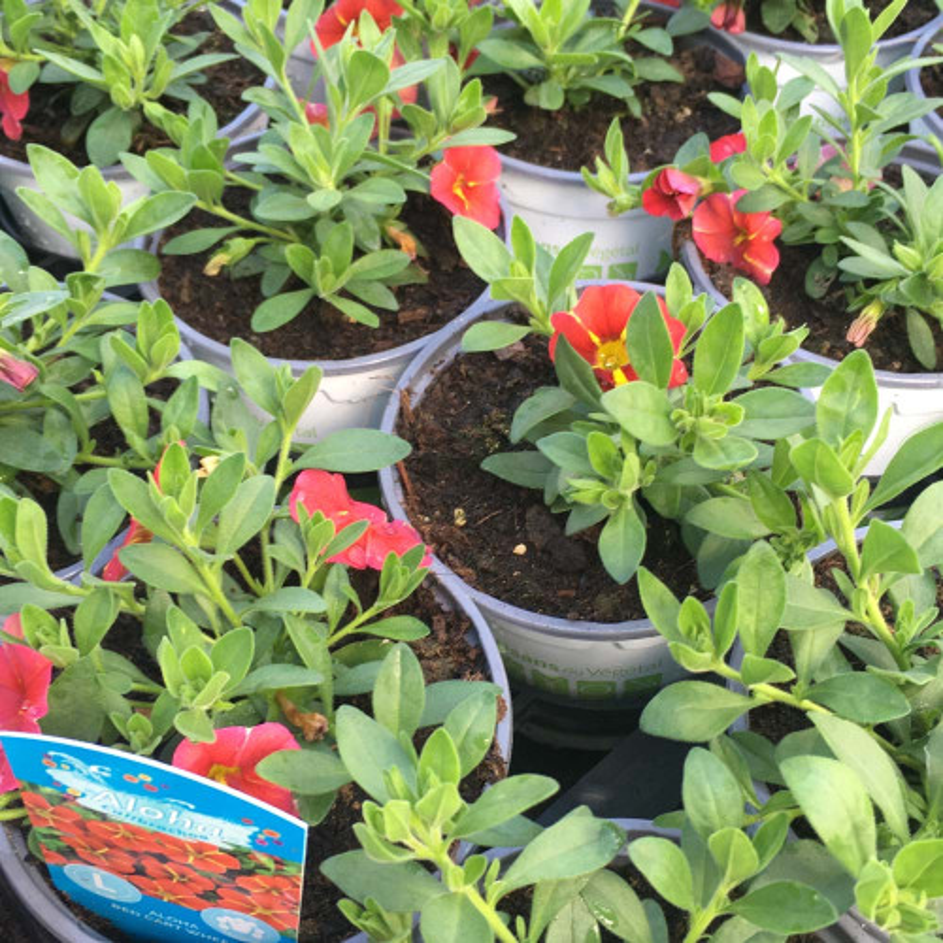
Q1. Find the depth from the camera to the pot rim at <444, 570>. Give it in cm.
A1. approx. 58.3cm

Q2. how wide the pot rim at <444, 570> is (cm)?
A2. approx. 11.4cm

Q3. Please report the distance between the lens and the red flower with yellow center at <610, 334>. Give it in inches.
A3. approx. 22.9in

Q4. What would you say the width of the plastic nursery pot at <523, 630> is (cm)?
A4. approx. 12.7cm

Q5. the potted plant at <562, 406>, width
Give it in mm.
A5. approx. 129mm

